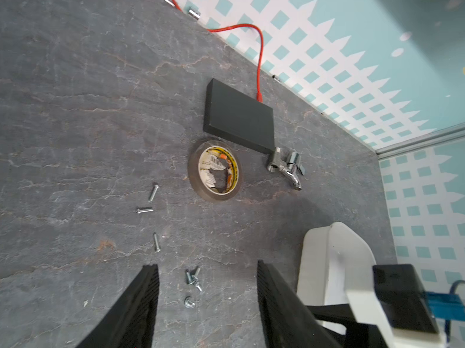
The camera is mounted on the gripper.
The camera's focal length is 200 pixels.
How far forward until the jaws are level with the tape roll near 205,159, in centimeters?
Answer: 25.0 cm
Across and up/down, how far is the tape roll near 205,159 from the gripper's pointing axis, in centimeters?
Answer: 0.2 cm right, 5.8 cm down
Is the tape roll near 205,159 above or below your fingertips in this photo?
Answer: above
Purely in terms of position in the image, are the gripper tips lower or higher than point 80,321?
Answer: higher
